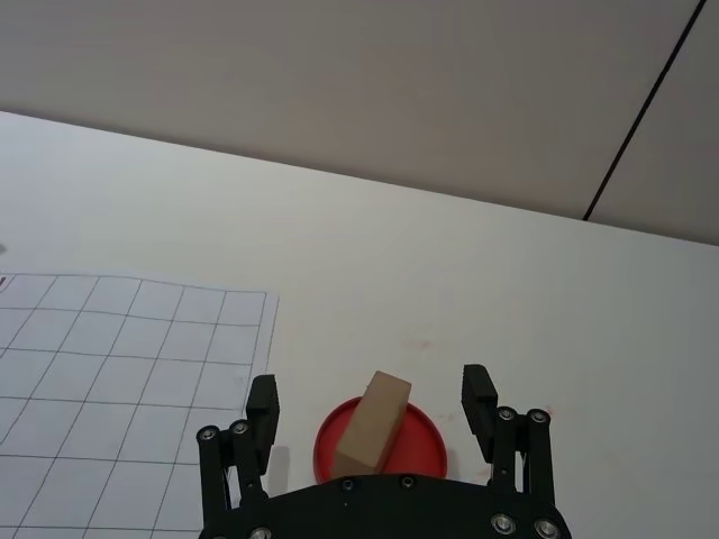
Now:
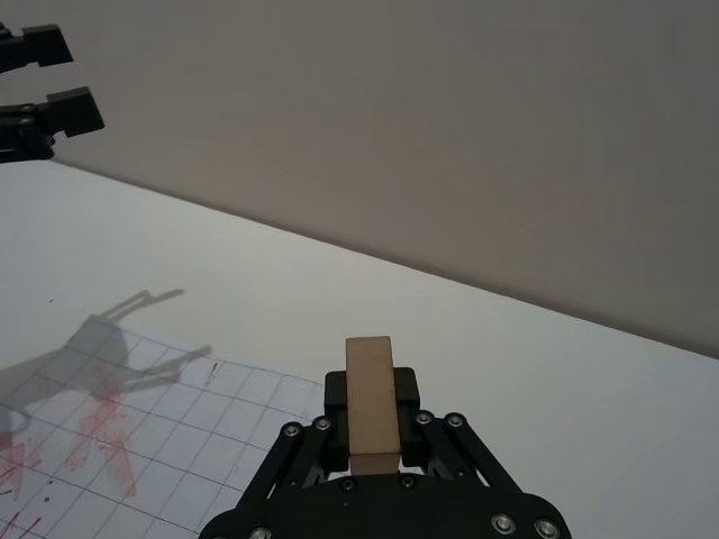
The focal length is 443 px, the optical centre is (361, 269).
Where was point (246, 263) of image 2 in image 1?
[43, 160]
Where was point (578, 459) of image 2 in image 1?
[413, 287]
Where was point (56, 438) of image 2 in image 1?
out of view
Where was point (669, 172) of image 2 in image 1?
[461, 28]
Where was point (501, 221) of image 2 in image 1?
[324, 92]
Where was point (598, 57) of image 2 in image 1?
out of view
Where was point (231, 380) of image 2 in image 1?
[44, 275]
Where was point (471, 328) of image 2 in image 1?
[308, 198]
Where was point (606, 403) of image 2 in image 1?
[432, 242]
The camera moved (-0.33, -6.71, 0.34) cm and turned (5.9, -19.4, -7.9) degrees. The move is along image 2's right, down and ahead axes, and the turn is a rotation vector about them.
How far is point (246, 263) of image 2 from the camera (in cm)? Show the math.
Match in image 1: (43, 160)
Lens distortion: small
With the camera's turn undone = (43, 160) rotated by (-5.9, 19.4, 7.9) degrees = (247, 194)
Disparity in y = 194 - 263 = -69 px
Pixels from centre = 194 - 269 = -75 px
Depth = (focal length * move down - pixels from centre * move ahead) / disparity = (443 * (-6.71) - (-75) * 0.34) / (-69) = (-2972.53 - (-25.5)) / (-69) = -2947.03 / (-69) = 42.7 cm
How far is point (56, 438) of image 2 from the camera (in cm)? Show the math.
Match in image 1: out of view, so can't triangulate
Depth ≈ 29.2 cm
